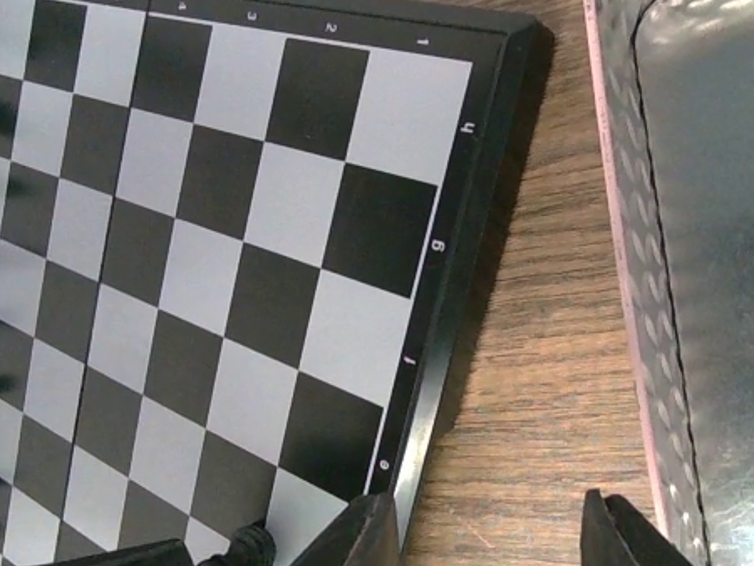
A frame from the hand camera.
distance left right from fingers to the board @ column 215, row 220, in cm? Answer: left: 8.8 centimetres
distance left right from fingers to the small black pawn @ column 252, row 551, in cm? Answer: left: 7.1 centimetres
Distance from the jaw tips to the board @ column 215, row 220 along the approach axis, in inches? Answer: about 5.0 inches
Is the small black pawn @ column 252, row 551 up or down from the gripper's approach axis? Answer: down
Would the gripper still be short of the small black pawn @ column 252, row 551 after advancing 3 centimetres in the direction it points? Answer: yes
